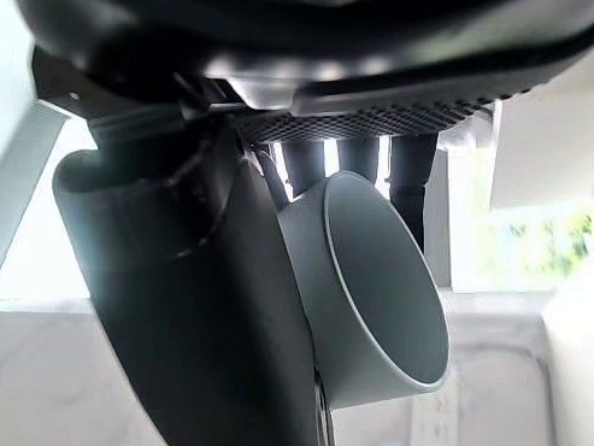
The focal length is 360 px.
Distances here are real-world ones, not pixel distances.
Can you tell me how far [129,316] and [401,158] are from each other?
0.376ft

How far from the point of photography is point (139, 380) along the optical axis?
6.3 cm

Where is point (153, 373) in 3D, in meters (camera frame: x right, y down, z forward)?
(-0.025, 0.026, 0.063)

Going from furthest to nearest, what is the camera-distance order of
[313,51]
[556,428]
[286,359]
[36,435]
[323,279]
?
[36,435]
[556,428]
[323,279]
[286,359]
[313,51]

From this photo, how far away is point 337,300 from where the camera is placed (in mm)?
93

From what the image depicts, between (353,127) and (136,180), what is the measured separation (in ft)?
0.182

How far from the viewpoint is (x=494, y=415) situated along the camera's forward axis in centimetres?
51.7

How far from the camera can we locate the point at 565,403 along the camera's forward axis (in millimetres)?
499

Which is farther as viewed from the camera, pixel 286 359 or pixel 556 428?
pixel 556 428

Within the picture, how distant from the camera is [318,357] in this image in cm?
9.4

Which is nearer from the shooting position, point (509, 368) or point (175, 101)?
point (175, 101)

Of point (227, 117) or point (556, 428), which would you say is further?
point (556, 428)

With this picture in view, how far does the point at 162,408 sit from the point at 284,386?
0.073 ft

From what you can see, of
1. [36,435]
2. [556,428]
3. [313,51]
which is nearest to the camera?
[313,51]

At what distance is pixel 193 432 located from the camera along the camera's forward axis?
66 millimetres

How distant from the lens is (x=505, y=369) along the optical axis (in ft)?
1.780

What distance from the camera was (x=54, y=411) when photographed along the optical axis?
0.698 metres

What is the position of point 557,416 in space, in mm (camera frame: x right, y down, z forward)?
(378, 281, 488)

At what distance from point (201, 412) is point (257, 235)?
0.034 metres

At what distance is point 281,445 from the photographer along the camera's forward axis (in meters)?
0.069

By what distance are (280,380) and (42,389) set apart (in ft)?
2.902

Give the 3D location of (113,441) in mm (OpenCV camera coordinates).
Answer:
(-318, 381, 629)

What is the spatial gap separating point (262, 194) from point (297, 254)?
0.035 metres
